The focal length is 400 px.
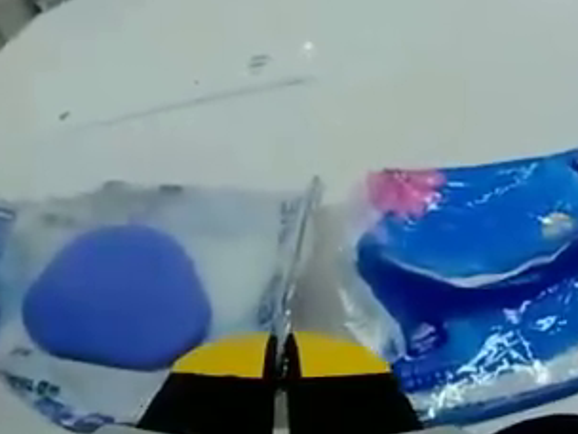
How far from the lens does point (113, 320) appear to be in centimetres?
16.9

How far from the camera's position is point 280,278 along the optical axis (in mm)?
158

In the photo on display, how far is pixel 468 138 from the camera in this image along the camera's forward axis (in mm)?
192

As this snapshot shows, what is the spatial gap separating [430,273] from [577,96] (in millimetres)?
160

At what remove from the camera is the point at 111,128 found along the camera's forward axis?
11.61 inches

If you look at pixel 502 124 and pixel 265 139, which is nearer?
pixel 502 124

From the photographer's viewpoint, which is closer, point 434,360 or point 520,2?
point 434,360

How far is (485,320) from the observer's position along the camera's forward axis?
0.418 ft

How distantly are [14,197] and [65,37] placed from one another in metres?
0.410

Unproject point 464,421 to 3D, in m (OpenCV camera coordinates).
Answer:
(0.059, 0.072, 0.115)

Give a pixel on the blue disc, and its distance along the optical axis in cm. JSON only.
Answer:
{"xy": [126, 295], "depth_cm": 17.4}

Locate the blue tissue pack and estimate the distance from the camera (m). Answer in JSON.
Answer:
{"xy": [520, 267], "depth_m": 0.119}

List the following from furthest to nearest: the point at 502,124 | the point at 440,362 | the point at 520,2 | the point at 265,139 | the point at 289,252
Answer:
the point at 520,2 → the point at 265,139 → the point at 502,124 → the point at 289,252 → the point at 440,362

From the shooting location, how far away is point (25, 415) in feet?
0.507

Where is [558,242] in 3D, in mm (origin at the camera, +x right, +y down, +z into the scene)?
(95, 13, 120)

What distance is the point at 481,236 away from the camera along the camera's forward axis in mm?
144

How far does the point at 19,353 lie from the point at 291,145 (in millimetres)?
193

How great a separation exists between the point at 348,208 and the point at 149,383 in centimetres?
11.9

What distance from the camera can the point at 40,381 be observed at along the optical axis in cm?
15.9
